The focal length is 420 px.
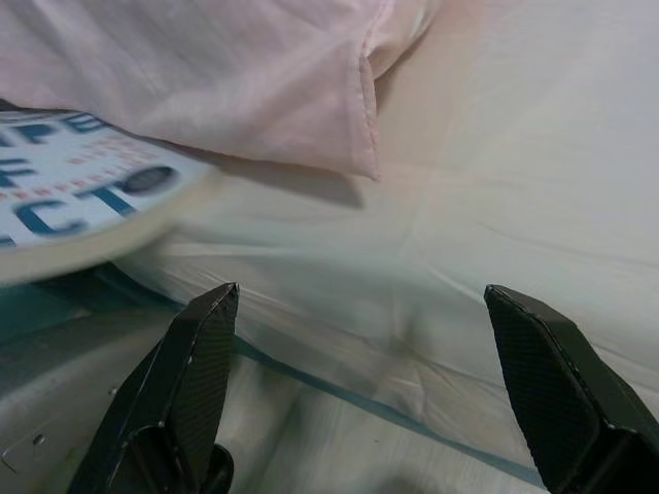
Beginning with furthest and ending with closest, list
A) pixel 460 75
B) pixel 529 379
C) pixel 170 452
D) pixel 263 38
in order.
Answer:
1. pixel 460 75
2. pixel 263 38
3. pixel 529 379
4. pixel 170 452

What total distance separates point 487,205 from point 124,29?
8.56 inches

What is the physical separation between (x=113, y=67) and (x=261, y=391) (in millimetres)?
459

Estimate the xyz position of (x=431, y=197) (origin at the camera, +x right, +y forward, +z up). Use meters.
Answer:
(0.046, 0.192, 0.021)

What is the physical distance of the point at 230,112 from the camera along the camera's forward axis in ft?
0.687

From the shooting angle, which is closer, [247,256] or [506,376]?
[506,376]

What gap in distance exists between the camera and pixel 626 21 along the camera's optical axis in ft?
0.694

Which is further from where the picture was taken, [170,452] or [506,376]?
[506,376]

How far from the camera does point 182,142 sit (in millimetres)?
258

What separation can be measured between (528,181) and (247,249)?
0.485 feet

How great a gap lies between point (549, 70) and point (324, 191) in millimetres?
125

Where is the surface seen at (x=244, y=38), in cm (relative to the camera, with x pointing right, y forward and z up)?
(-3.7, 18.4, 8.9)

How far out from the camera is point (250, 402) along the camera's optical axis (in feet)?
1.921

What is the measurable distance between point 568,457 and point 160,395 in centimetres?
7.1

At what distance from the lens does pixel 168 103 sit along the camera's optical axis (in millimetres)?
240

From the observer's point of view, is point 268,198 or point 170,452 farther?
point 268,198

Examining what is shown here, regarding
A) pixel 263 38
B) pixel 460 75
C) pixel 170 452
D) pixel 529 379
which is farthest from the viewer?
pixel 460 75

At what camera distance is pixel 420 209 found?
19.2 centimetres

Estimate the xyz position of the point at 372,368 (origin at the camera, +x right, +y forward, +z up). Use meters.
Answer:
(0.027, 0.270, -0.080)

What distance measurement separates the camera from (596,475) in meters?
0.069

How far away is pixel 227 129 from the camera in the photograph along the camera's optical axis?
0.220 meters

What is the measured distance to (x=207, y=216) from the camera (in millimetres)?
249

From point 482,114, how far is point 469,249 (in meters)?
0.072
